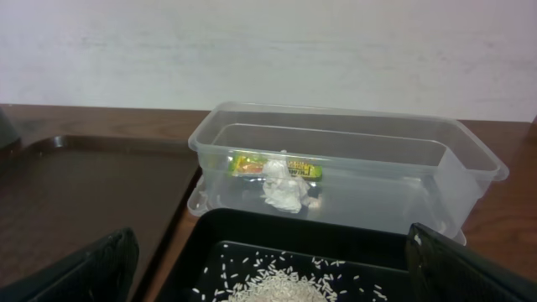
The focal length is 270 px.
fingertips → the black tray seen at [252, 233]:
8 inches
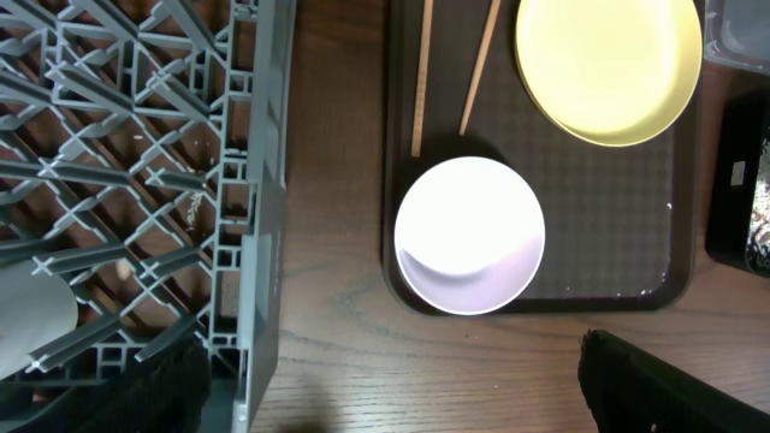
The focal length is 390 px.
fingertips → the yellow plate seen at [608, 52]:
15 inches
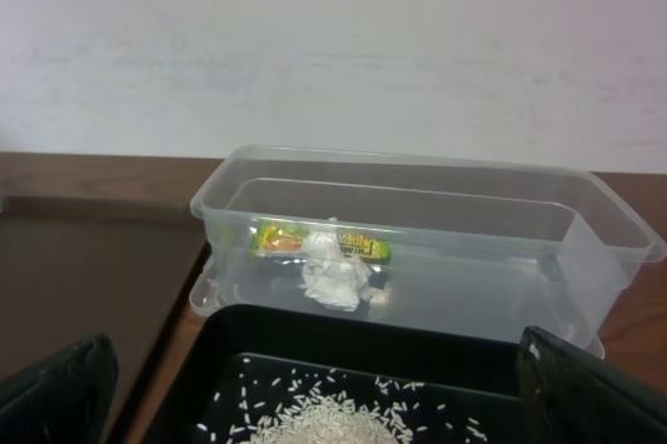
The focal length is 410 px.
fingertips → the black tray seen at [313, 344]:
8 inches
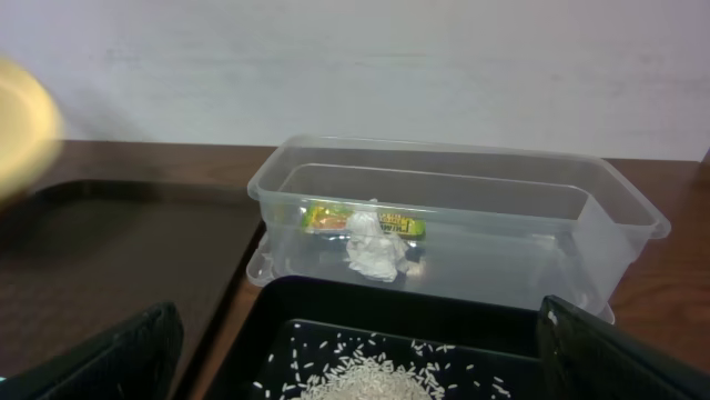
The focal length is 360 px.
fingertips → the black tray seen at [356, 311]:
8 inches
